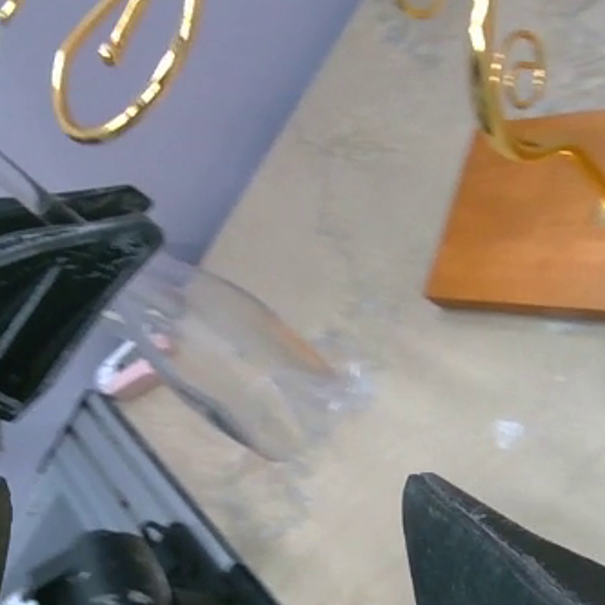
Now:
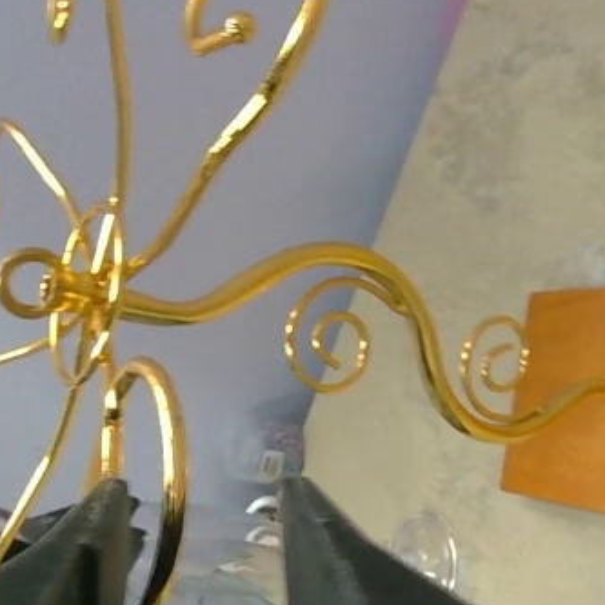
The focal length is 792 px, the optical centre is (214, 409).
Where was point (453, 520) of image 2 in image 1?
[358, 337]
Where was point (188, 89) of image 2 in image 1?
out of view
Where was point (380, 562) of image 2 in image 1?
on the gripper
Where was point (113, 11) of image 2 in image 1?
out of view
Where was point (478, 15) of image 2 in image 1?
out of view
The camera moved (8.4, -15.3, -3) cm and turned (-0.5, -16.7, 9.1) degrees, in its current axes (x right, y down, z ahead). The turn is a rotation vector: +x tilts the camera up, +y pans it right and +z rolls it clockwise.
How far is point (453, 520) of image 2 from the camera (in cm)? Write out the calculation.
Match in image 1: (358, 337)
Lens distortion: small
Without the rotation = (358, 337) rotated by (0.5, 16.7, -9.1) degrees = (601, 279)
Disparity in y = 279 - 520 = -241 px
Pixels from centre = 279 - 409 = -130 px
Depth = (focal length × move down - pixels from centre × move ahead) / disparity = (792 × (-15.3) - (-130) × (-3)) / (-241) = (-12117.6 - 390) / (-241) = -12507.6 / (-241) = 51.9 cm
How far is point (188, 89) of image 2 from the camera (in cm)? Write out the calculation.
Match in image 1: out of view, so can't triangulate
Depth ≈ 57.9 cm
